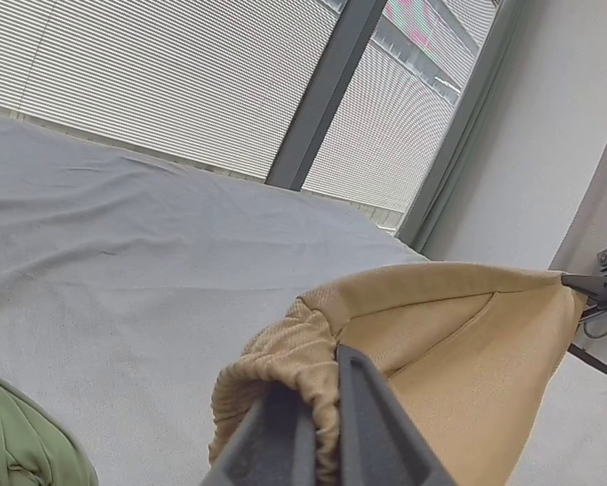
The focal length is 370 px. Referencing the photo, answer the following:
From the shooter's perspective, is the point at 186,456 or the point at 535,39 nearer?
the point at 186,456

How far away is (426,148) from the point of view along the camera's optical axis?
2041 mm

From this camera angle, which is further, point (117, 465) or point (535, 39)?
point (535, 39)

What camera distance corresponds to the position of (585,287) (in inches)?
13.77

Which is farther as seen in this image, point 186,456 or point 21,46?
point 21,46

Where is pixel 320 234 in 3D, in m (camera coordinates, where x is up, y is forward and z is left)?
(0.025, 1.157, -0.052)

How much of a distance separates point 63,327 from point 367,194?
170.3 centimetres

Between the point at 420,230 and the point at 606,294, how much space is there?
6.025ft

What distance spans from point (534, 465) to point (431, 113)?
1840mm

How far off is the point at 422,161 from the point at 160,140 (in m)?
1.50

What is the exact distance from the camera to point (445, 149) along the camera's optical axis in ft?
6.58

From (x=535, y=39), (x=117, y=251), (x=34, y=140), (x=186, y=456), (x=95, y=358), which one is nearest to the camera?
(x=186, y=456)

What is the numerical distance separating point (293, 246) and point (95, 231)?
0.50 meters

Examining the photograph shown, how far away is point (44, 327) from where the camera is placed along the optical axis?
36.5 cm

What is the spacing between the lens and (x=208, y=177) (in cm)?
118.7

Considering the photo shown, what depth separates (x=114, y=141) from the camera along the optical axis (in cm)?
111.6

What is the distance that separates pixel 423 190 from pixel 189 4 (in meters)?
1.61

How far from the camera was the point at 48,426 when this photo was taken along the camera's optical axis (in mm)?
259

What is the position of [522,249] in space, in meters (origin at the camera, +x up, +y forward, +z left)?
(-0.080, 1.886, -1.228)

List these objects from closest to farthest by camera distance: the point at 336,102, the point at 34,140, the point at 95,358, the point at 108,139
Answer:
1. the point at 95,358
2. the point at 34,140
3. the point at 108,139
4. the point at 336,102

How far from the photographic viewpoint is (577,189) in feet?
5.50

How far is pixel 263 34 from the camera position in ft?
4.07

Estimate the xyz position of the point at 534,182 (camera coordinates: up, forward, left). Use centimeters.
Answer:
(29.8, 183.3, -131.2)
